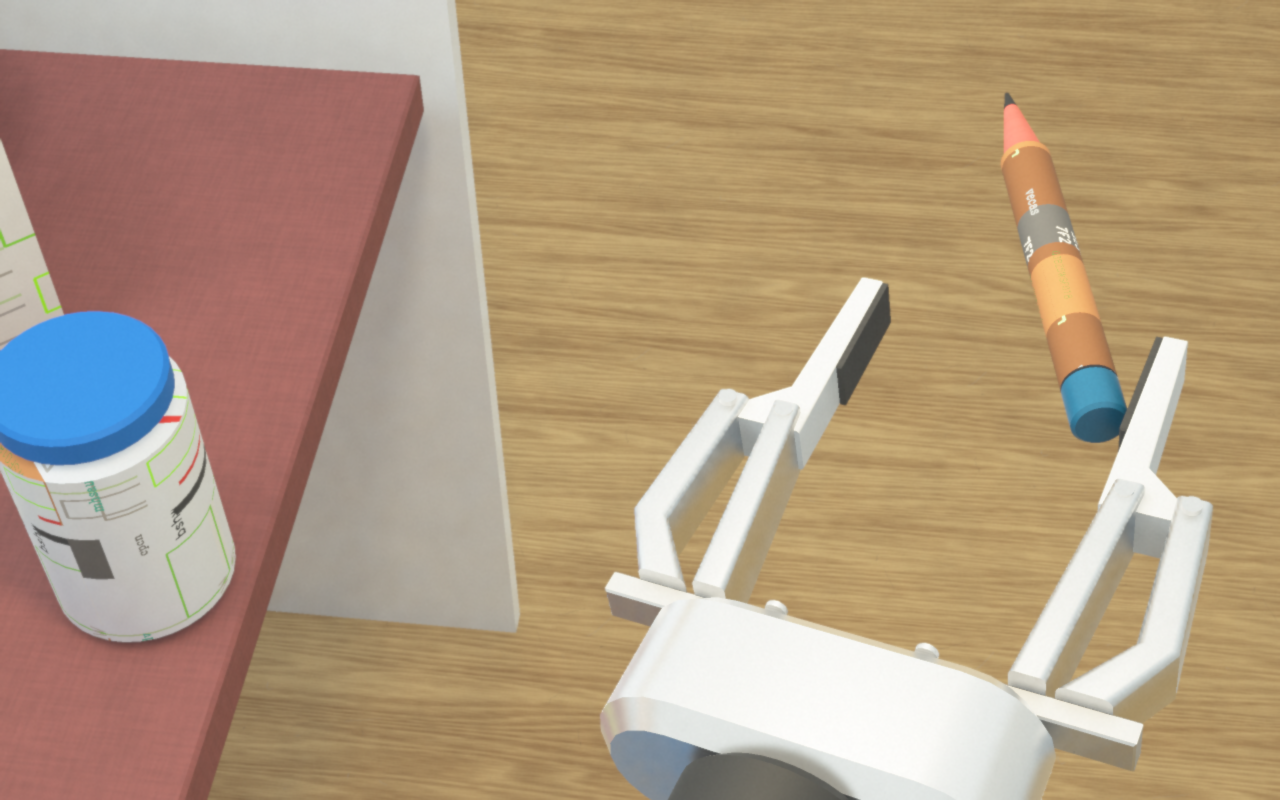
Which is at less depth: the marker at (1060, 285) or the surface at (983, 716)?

the surface at (983, 716)

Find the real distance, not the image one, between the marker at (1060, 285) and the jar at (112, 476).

39.2 cm

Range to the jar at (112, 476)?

67.4 cm

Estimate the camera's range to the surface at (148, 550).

71.1 cm

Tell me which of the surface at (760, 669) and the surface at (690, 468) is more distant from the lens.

the surface at (690, 468)

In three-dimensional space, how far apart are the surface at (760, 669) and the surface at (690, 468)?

7.2 cm

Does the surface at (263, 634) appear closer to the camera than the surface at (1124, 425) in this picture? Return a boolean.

false

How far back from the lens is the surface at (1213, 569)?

157.1 cm

